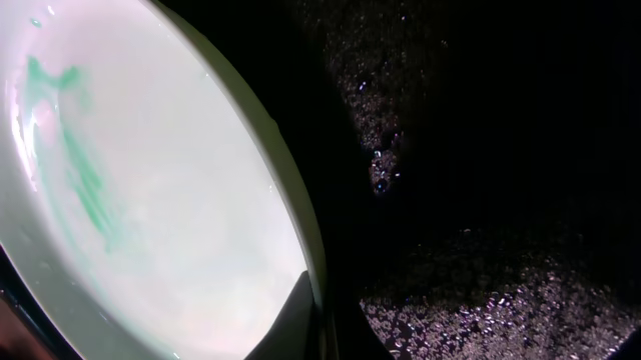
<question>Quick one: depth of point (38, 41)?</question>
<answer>4.8 inches</answer>
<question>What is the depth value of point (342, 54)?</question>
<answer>3.0 inches</answer>
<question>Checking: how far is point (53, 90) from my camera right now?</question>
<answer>5.2 inches</answer>
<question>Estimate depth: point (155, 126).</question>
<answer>4.4 inches</answer>
